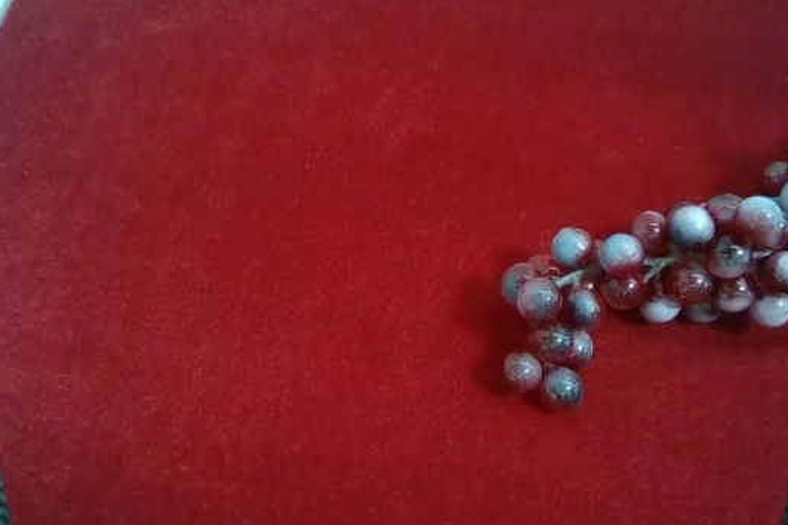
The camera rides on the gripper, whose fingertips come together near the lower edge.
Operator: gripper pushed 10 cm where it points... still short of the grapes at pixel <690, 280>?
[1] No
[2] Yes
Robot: 2
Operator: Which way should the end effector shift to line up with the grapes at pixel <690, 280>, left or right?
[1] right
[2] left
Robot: 1
